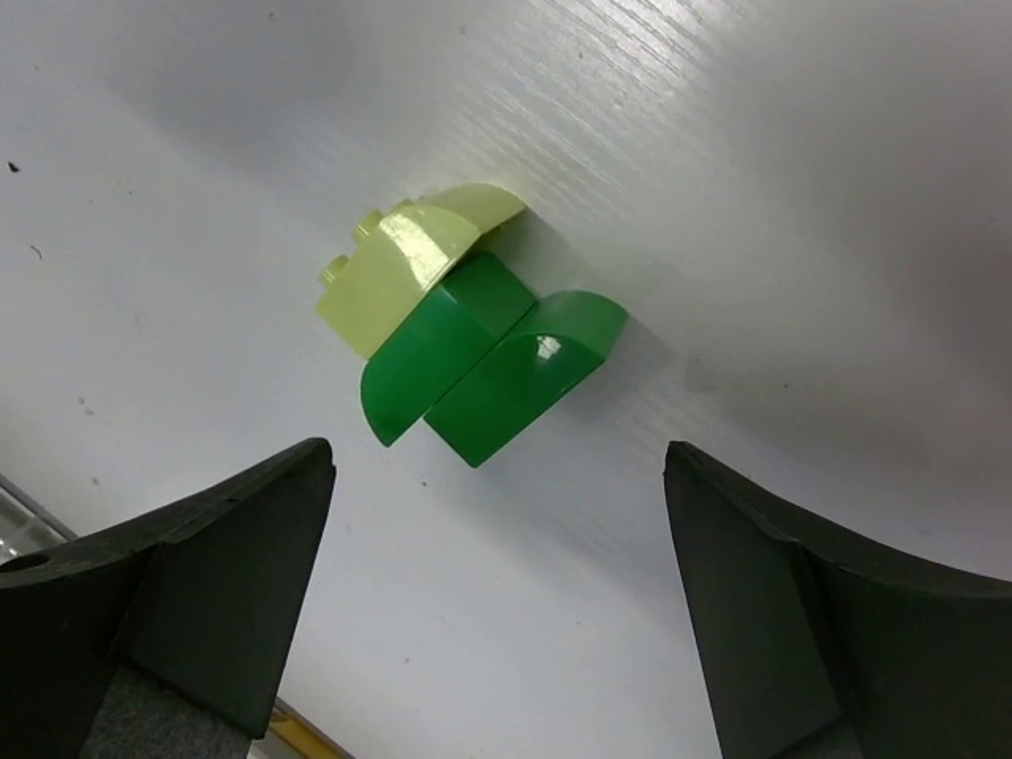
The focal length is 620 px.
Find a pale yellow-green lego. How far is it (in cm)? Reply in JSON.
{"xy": [408, 245], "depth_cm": 13.8}
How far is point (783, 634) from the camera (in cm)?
8.2
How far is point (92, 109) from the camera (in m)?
0.19
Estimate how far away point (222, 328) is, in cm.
20.8
